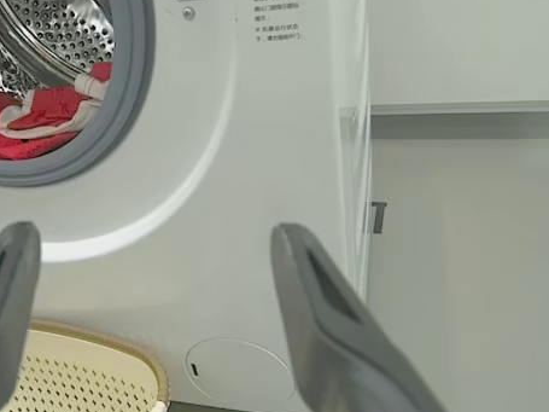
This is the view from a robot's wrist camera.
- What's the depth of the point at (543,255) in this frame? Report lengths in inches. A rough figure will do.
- 31 inches
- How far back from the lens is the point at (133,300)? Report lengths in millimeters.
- 528 millimeters
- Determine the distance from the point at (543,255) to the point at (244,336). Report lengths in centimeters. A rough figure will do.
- 42 centimeters
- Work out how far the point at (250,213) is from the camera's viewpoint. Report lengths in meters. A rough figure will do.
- 0.46 meters
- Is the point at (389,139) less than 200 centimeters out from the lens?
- yes
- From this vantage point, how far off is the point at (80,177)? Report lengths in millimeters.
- 487 millimeters
